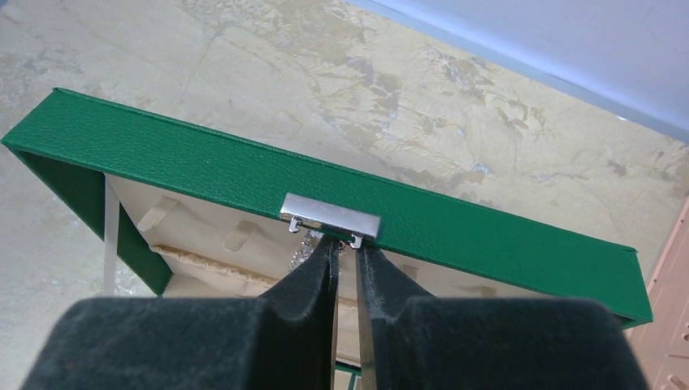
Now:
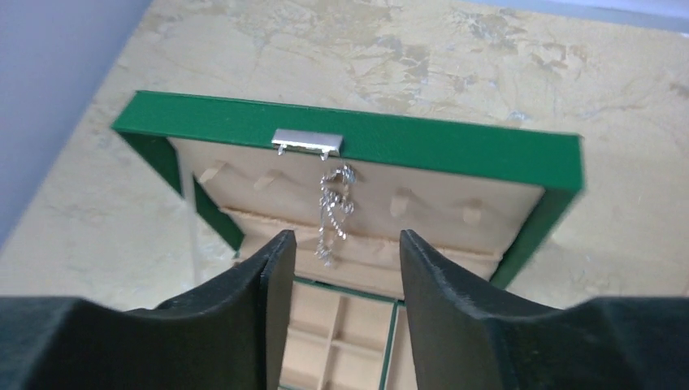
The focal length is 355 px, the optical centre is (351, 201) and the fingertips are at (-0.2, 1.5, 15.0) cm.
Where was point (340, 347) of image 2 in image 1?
out of view
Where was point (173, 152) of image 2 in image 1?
[102, 181]
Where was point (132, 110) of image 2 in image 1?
[42, 117]
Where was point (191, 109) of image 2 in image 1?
[147, 136]
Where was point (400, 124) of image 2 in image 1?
[441, 209]
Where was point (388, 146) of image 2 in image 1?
[430, 238]
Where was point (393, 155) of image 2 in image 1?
[437, 252]
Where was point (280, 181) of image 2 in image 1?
[252, 235]
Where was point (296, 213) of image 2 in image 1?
[253, 263]
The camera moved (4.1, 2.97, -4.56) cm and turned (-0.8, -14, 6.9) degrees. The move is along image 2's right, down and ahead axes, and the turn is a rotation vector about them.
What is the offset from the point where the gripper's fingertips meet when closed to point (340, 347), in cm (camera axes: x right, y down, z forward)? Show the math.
In image 1: out of view, so can't triangulate
Depth ≈ 30.0 cm
Right of the camera ≈ -0.9 cm
Down from the camera ≈ 12.5 cm
From the fingertips = (right, down, depth) - fingertips = (-0.9, 12.5, 30.0) - (-0.2, 1.5, 15.0) = (-0.7, 11.0, 15.0) cm
Between the fingers? no
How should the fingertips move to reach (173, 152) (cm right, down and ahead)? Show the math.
In image 1: (102, 181)
Lens distortion: small
With the camera's turn undone = (102, 181) rotated by (0.8, 14, -6.9) degrees = (213, 200)
Shift in y = 200 - 152 = 48 px
Pixels from centre = 200 - 201 = -1 px
Depth = (focal length * move down - pixels from centre * move ahead) / shift = (355 * 2.97 - (-1) * (-4.56)) / 48 = (1054.35 - 4.56) / 48 = 1049.79 / 48 = 21.9 cm
Right of the camera = (x - centre x) * depth / focal length = (173 - 351) * 21.9 / 355 = -11.0 cm
Down from the camera = (y - centre y) * depth / focal length = (152 - 201) * 21.9 / 355 = -3.0 cm
From the fingertips = (right, down, depth) - fingertips = (-11.0, -3.0, 21.9) - (-0.2, 1.5, 15.0) = (-10.8, -4.5, 6.9) cm
Between the fingers? no
